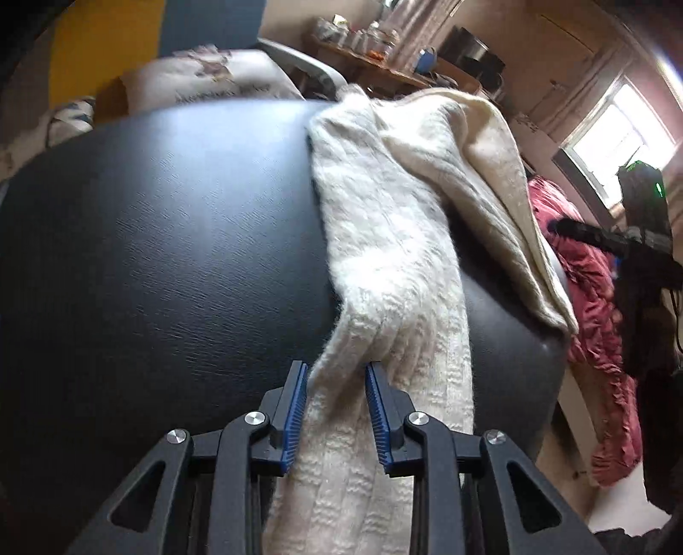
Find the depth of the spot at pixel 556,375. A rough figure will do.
22 centimetres
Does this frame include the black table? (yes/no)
yes
